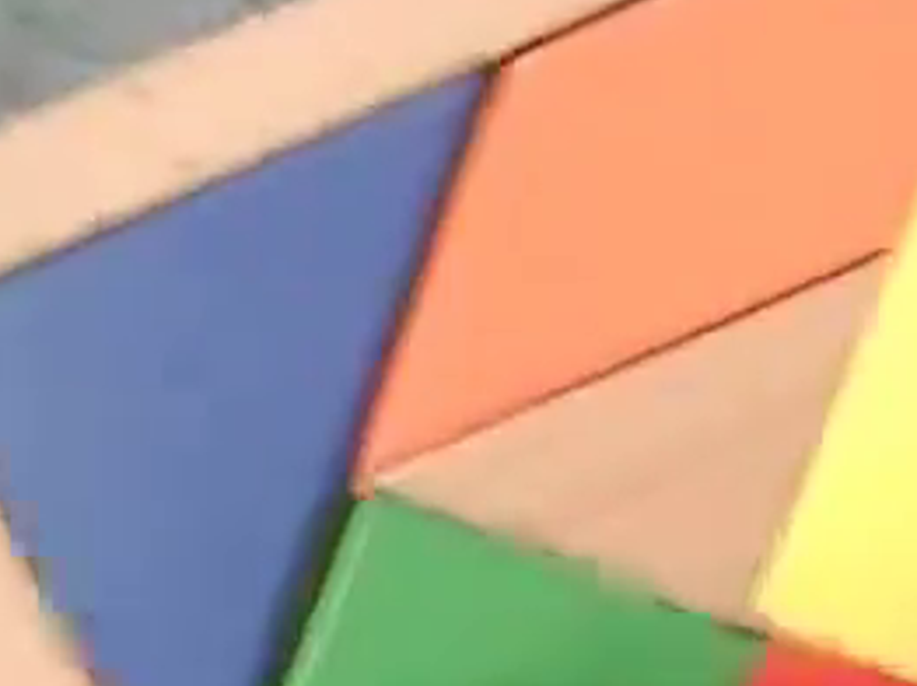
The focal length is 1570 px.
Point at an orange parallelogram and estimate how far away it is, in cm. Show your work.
Pixel: (719, 138)
Edges: (640, 2), (772, 300)
Span in pixels = √((772 - 640)² + (300 - 2)²) = 326 px
True span ≈ 2.7 cm
Depth = focal length · true span / span in pixels = 1570 · 2.7 / 326 = 13.0 cm
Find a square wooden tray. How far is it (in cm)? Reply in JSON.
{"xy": [474, 26], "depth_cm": 12.8}
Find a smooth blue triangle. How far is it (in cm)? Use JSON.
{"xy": [176, 453], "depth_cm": 13.1}
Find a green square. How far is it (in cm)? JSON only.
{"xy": [491, 645], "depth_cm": 13.6}
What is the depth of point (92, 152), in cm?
12.8
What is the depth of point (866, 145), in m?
0.133
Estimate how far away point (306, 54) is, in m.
0.128
